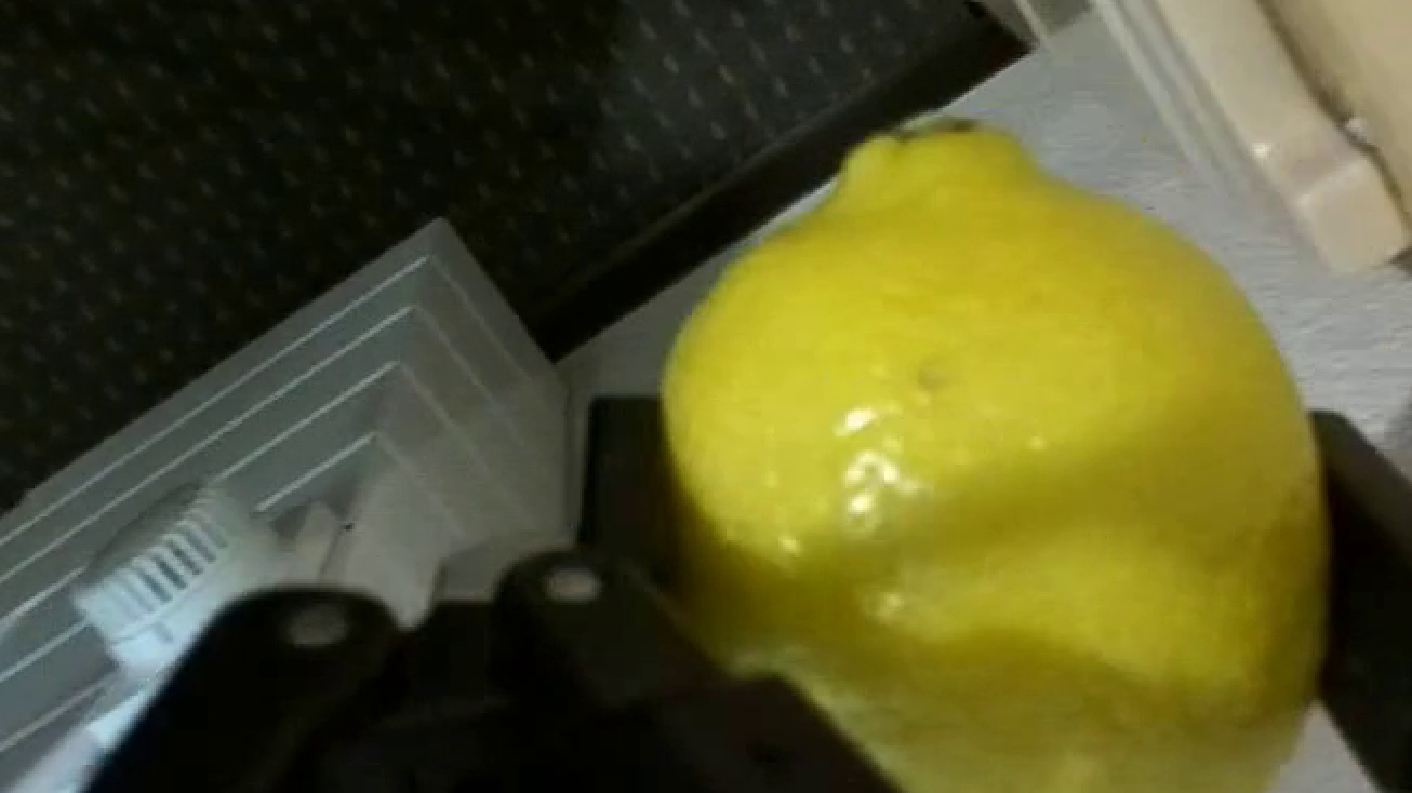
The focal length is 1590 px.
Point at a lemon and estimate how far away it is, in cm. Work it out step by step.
Position in the image: (984, 420)
Endpoints: (723, 277), (1302, 712)
Size in pixels = sqrt((1302 - 723)**2 + (712 - 277)**2) = 724 px
Real size ~ 6.6 cm
Depth = focal length * real size / size in pixels = 1590 * 6.6 / 724 = 14.5 cm
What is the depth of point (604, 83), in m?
1.06
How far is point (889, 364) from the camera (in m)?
0.14
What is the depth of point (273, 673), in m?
0.11
